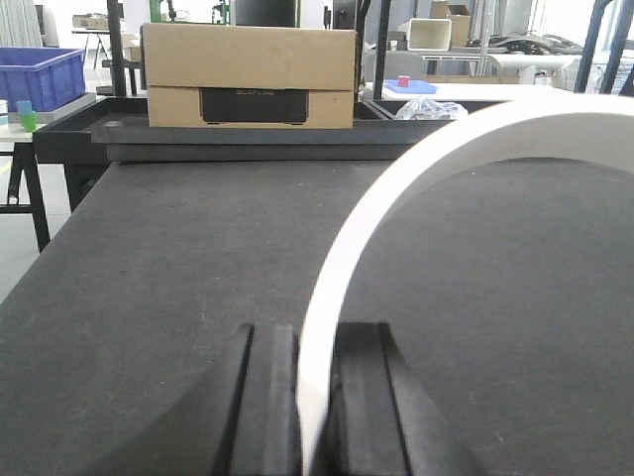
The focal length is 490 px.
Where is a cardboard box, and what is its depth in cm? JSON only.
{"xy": [248, 74], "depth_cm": 105.7}
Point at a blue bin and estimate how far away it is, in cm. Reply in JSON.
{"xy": [40, 74], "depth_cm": 155.0}
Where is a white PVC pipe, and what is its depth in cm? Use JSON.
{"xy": [396, 188], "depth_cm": 12.3}
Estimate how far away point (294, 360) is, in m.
0.091
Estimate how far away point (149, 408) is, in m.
0.423
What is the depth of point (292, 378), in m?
0.086
